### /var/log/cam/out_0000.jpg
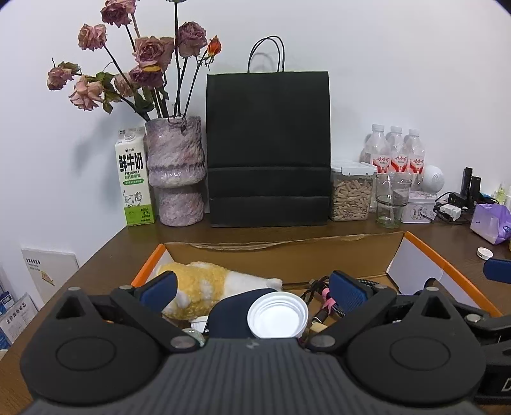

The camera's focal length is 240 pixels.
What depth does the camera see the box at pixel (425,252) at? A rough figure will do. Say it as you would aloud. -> Two hundred forty millimetres.
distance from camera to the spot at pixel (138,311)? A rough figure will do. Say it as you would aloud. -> Seventy-two millimetres.
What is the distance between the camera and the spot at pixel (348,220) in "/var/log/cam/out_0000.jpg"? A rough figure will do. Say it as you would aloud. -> Five hundred twenty-three millimetres.
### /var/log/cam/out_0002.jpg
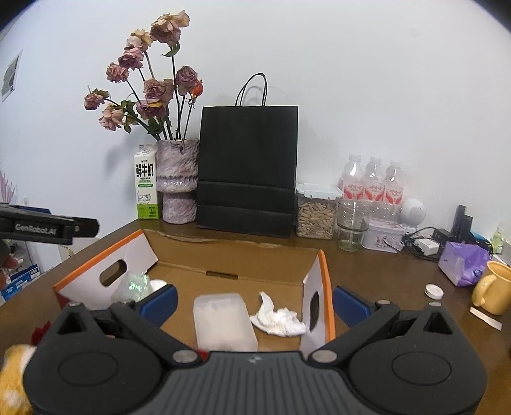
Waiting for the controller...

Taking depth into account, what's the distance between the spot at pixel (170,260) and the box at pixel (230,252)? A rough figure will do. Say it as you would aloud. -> One hundred twenty-six millimetres.
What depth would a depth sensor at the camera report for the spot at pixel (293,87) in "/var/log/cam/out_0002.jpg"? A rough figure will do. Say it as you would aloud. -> Five hundred eighty-one millimetres.
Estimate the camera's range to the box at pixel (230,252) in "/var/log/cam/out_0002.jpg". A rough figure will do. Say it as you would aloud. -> Four hundred one millimetres.
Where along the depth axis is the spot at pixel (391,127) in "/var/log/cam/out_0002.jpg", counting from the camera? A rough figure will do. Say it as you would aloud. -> Five hundred fifty-six millimetres.
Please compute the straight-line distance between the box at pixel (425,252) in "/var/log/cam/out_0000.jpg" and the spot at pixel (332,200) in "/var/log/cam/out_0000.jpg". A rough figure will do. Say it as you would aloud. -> Two hundred eighty-six millimetres.
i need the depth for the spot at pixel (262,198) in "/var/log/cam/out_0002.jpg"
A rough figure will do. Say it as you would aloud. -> Five hundred ninety-one millimetres.
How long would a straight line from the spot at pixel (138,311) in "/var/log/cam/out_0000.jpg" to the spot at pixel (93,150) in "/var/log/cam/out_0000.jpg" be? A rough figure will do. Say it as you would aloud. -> Seven hundred six millimetres.
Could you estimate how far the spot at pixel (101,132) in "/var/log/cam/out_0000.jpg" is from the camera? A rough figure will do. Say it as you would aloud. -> Five hundred sixty-three millimetres.
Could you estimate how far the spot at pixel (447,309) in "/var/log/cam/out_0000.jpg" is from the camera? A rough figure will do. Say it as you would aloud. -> Sixty-two millimetres.
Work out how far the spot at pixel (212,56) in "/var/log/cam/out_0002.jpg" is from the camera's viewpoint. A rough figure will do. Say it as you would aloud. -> Five hundred eighty-five millimetres.
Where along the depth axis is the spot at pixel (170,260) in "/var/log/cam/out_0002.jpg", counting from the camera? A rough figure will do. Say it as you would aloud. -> Four hundred thirty-three millimetres.
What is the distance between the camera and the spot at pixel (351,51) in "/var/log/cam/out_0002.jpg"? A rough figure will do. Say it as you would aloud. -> Five hundred millimetres.
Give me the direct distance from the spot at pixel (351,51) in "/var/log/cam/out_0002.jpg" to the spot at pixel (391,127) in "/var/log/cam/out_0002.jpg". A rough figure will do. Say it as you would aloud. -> Two hundred fifty-three millimetres.
